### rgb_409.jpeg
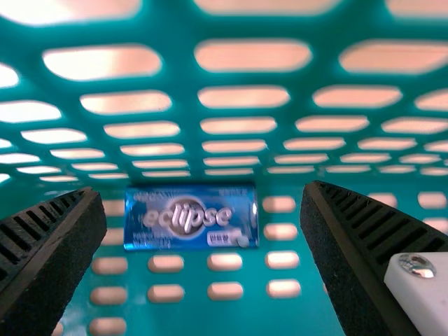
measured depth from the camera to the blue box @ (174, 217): 6.1 inches
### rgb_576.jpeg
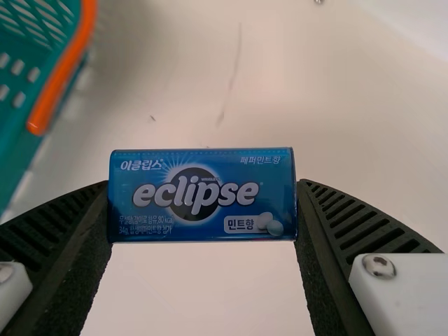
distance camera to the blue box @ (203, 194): 4.1 inches
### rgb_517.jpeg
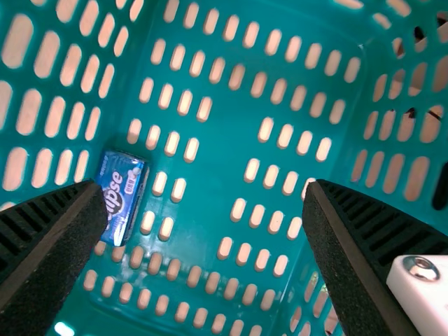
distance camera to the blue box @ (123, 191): 8.8 inches
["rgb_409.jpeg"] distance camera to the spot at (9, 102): 3.0 inches
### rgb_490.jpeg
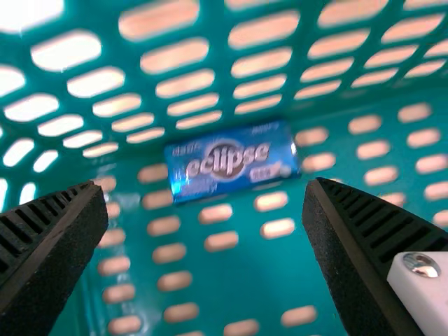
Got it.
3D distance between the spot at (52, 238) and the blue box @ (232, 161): 4.0 inches
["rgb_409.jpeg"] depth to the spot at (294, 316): 6.8 inches
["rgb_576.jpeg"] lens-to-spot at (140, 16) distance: 9.6 inches
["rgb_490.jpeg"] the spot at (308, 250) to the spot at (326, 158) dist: 2.4 inches
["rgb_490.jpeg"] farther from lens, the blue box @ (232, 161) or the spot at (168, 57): The blue box @ (232, 161)
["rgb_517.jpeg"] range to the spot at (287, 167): 9.4 inches
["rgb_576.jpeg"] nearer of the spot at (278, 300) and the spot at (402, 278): The spot at (402, 278)
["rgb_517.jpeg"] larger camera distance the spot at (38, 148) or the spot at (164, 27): The spot at (164, 27)
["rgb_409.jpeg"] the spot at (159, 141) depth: 4.1 inches
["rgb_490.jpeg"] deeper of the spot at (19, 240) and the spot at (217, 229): The spot at (217, 229)
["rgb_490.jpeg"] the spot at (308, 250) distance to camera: 6.9 inches
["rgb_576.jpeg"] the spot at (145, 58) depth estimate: 9.5 inches
